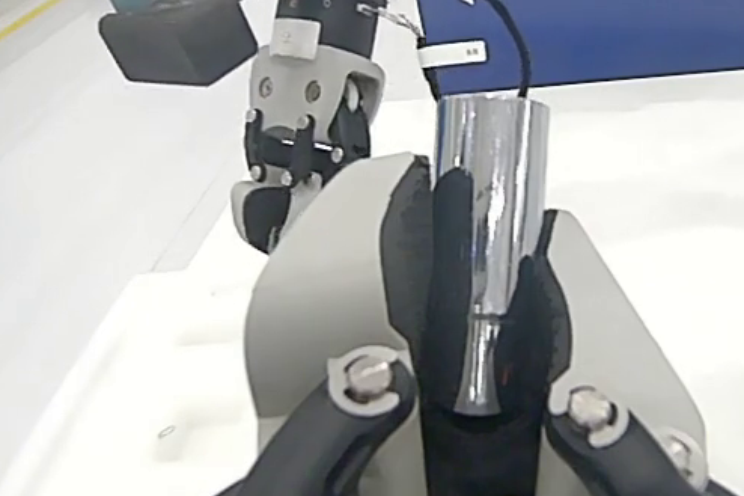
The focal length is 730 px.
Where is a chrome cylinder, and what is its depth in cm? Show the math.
Pixel: (493, 139)
Edges: (482, 414), (493, 93)
Span in the image = sqrt((493 - 482)**2 + (414 - 93)**2) = 321 px
True span ~ 5.5 cm
Distance = focal length * true span / span in the image = 730 * 5.5 / 321 = 12.5 cm
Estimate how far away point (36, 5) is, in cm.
378.5
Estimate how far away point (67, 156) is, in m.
2.240
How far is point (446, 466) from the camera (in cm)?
10.9
